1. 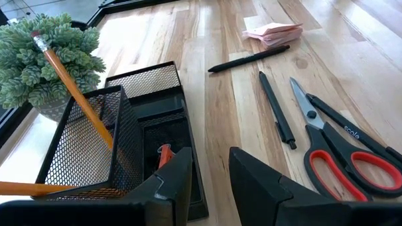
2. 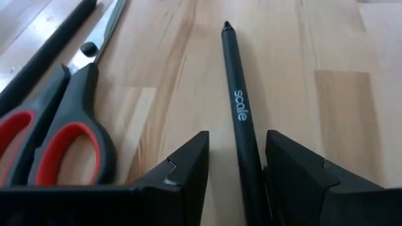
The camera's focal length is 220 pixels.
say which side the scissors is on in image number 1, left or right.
right
